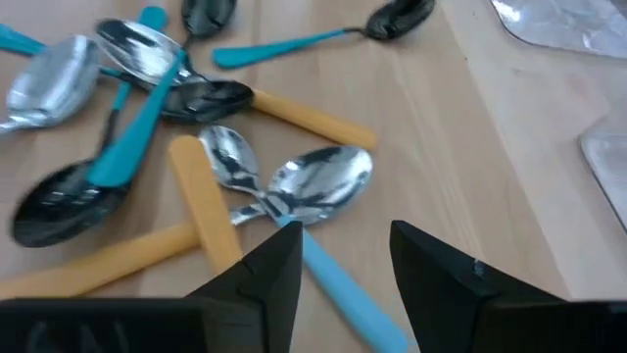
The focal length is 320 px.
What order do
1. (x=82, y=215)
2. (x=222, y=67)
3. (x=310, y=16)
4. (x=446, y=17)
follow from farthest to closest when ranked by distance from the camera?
(x=446, y=17)
(x=310, y=16)
(x=222, y=67)
(x=82, y=215)

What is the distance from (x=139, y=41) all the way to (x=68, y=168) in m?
0.09

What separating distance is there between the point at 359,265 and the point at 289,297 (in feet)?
0.32

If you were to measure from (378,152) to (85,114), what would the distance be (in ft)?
0.60

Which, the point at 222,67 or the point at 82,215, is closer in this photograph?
the point at 82,215

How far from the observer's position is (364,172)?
0.18m

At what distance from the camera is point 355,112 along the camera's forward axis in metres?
0.23

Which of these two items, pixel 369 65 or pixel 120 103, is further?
pixel 369 65

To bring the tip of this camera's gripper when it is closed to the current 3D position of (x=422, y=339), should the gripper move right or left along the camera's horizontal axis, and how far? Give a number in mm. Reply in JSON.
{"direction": "right", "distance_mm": 18}

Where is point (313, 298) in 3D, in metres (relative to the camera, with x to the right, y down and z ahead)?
(0.000, 0.060, 0.157)

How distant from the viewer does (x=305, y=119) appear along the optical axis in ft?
0.68

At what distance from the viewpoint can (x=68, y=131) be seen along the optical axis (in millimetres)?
180

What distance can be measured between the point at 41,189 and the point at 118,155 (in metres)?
0.04

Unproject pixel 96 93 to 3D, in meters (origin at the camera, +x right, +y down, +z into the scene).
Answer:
(-0.136, -0.052, 0.197)

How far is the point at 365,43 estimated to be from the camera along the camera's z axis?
272mm

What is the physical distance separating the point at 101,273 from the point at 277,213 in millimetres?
85

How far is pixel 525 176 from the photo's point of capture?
22.6 centimetres

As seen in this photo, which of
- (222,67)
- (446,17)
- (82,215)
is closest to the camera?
(82,215)

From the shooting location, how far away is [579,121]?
269mm

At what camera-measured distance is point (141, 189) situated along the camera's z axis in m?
0.17

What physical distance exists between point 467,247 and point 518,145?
10.6 cm

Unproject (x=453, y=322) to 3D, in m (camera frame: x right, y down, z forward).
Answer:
(0.029, 0.031, 0.067)

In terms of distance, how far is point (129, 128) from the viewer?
18.2cm

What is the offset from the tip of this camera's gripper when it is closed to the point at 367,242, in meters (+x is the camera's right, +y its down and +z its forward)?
(0.019, 0.018, 0.069)

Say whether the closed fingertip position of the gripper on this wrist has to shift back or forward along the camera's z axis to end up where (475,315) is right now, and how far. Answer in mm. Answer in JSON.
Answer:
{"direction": "back", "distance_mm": 50}

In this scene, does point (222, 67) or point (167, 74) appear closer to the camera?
point (167, 74)

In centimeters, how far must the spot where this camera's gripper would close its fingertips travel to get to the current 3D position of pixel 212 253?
7.2
